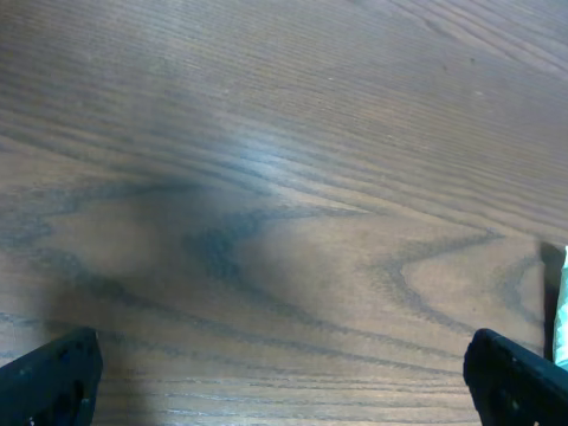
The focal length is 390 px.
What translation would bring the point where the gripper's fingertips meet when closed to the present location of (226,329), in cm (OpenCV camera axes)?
(-2.7, 2.5, 9.8)

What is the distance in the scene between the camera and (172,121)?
0.218 meters

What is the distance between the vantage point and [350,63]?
0.284m

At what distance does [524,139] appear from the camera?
0.330 metres

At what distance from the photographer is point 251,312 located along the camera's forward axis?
0.658 ft

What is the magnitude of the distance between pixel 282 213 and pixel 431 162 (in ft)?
0.418

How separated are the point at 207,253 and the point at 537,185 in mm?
278

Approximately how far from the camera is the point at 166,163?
0.209 meters

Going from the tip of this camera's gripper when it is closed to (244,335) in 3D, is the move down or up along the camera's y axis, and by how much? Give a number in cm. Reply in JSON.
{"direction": "down", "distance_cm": 2.9}

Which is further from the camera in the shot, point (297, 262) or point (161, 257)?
point (297, 262)

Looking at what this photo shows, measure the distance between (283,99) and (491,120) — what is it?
188mm

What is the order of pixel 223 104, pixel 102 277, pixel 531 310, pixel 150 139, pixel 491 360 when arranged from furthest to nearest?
pixel 531 310 > pixel 223 104 > pixel 150 139 > pixel 102 277 > pixel 491 360

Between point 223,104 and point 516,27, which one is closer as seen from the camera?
point 223,104

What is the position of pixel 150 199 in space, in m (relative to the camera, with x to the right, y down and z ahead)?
(-0.070, -0.007, 0.200)

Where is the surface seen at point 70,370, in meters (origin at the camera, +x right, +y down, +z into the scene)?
(-0.049, 0.036, 0.087)

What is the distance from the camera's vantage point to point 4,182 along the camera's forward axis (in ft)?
0.585

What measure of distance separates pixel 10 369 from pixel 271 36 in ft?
0.821

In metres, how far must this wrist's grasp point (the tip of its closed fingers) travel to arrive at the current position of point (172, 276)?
0.111

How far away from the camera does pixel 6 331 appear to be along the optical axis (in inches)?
6.34

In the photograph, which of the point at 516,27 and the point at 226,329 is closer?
the point at 226,329

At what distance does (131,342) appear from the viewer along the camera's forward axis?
0.177m

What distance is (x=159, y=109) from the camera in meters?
0.218

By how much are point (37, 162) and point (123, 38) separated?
91 millimetres

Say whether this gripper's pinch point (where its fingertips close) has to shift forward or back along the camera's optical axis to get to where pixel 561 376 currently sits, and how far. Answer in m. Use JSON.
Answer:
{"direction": "back", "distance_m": 0.027}

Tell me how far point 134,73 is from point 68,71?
0.034 m

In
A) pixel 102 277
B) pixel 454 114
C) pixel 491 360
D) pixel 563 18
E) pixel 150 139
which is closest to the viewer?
pixel 491 360

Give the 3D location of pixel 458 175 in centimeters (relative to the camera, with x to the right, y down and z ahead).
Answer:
(13.0, -2.8, 28.7)
